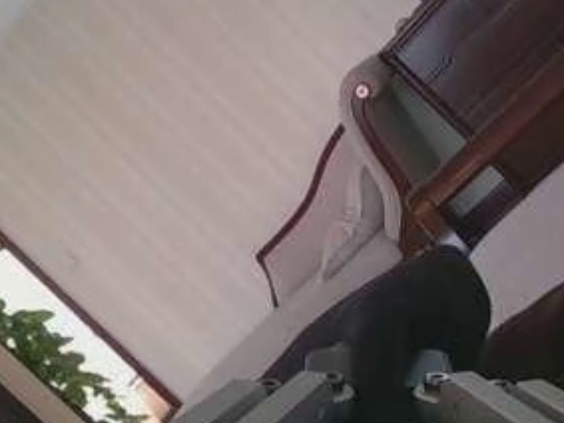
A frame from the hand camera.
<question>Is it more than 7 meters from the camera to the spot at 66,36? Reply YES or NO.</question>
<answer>NO</answer>
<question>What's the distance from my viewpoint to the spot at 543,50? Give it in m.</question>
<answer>2.78 meters</answer>
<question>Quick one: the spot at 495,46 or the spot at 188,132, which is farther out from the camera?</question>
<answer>the spot at 188,132</answer>
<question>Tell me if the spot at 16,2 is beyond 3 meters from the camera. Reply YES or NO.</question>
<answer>YES</answer>
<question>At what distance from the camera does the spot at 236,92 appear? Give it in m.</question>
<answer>3.63 meters</answer>
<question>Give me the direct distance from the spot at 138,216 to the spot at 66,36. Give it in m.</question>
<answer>0.93 meters</answer>
